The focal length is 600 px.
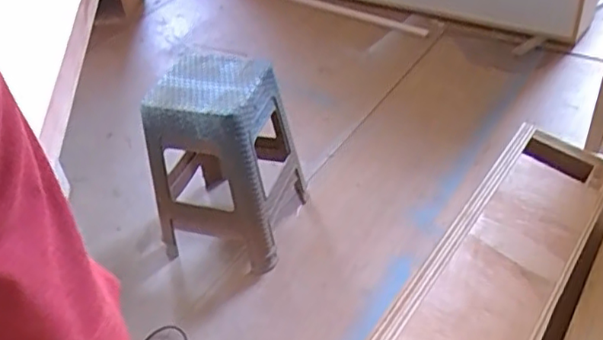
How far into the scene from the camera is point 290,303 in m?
1.546

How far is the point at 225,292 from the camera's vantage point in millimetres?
1614

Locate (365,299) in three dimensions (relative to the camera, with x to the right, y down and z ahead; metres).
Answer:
(0.163, 0.326, 1.524)

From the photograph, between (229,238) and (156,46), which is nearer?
(229,238)

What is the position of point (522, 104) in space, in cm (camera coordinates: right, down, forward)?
(57.9, -17.1, 157.8)

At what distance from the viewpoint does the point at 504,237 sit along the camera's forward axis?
0.557 meters

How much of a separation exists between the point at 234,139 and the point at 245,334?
1.584ft

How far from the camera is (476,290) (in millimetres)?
526

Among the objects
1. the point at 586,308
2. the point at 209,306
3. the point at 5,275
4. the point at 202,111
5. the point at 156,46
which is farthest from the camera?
the point at 156,46

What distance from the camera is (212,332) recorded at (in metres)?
1.526

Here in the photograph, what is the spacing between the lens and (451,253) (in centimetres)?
53.9

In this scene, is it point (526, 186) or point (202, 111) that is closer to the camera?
point (526, 186)

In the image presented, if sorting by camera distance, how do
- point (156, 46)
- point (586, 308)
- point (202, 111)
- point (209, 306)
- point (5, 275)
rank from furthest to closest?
point (156, 46), point (209, 306), point (202, 111), point (586, 308), point (5, 275)

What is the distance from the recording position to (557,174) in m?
0.605

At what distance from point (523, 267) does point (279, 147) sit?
1249 mm

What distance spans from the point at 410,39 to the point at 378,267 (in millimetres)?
743

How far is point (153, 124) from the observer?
1.528m

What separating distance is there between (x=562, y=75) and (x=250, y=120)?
0.760 metres

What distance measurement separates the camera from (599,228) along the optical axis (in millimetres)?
575

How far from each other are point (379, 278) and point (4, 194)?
135.5cm

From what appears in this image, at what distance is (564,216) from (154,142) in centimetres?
115.4

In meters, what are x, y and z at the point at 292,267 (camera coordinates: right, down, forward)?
(-0.024, 0.266, 1.653)

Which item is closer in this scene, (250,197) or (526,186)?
(526,186)
